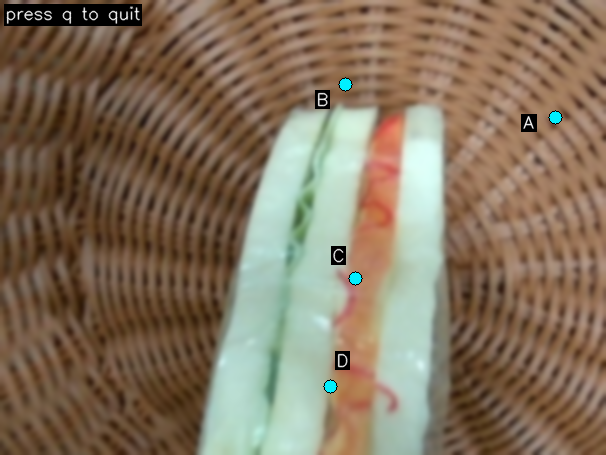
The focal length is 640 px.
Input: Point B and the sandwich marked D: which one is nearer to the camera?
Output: the sandwich marked D
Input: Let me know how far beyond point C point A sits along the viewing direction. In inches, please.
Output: 1.7 in
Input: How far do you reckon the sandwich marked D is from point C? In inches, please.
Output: 1.1 in
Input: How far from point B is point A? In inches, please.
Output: 2.6 in
